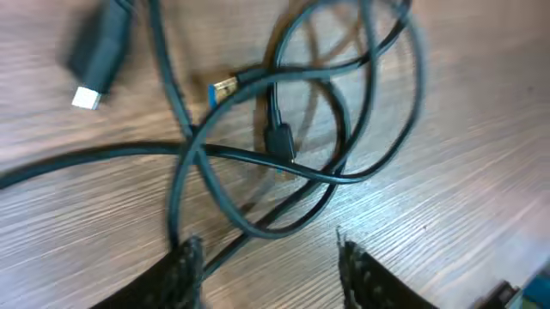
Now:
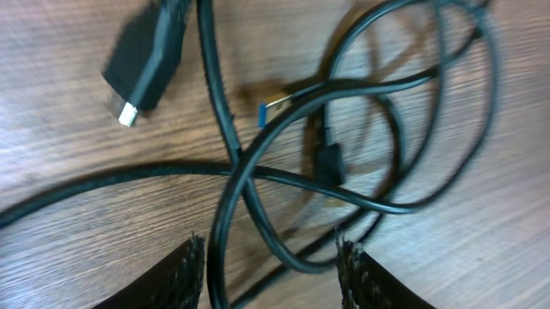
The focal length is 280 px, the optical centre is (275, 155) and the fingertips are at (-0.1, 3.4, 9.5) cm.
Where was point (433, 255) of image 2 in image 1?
[382, 224]
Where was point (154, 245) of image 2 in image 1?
[120, 222]
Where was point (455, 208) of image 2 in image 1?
[397, 181]
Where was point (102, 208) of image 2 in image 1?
[65, 189]
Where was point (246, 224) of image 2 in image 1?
[206, 201]
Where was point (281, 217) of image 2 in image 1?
[239, 193]
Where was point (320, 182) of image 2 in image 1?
[272, 158]
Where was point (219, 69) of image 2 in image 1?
[169, 55]
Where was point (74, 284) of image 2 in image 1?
[42, 263]
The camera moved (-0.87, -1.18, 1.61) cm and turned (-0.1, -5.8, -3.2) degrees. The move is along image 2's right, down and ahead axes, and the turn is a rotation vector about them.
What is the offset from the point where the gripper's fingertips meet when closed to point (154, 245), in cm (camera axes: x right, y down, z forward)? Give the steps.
Match in image 1: (120, 222)
Lens distortion: small
Without the rotation = (120, 222) rotated by (0.1, 5.8, 3.2) degrees = (152, 211)
Parallax in y = 211 - 245 = -34 px
Pixels from centre = 211 - 155 = 56 px
Depth = (focal length * move down - pixels from centre * move ahead) / parallax = (280 * (-1.18) - 56 * 1.61) / (-34) = (-330.4 - 90.16) / (-34) = -420.56 / (-34) = 12.4 cm
Right of the camera = (x - centre x) * depth / focal length = (154 - 275) * 12.4 / 280 = -5.4 cm
Down from the camera = (y - centre y) * depth / focal length = (245 - 155) * 12.4 / 280 = 4.0 cm
From the fingertips = (right, down, depth) - fingertips = (-5.4, 4.0, 12.4) - (-0.1, 3.4, 9.5) = (-5.3, 0.6, 2.9) cm
If I closed now, would that point be between the fingertips? no
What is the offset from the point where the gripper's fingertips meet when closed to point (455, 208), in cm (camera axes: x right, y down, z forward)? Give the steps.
Match in image 1: (397, 181)
Lens distortion: small
Without the rotation = (397, 181) rotated by (0.1, 5.8, 3.2) degrees = (431, 190)
Parallax in x = 431 - 455 = -24 px
Pixels from centre = 431 - 275 = 156 px
Depth = (focal length * move right - pixels from centre * move ahead) / parallax = (280 * (-0.87) - 156 * 1.61) / (-24) = (-243.6 - 251.16) / (-24) = -494.76 / (-24) = 20.6 cm
Right of the camera ≈ 13.4 cm
Down from the camera ≈ 3.9 cm
From the fingertips = (right, down, depth) - fingertips = (13.4, 3.9, 20.6) - (-0.1, 3.4, 9.5) = (13.5, 0.5, 11.1) cm
If I closed now, would that point be between the fingertips? no
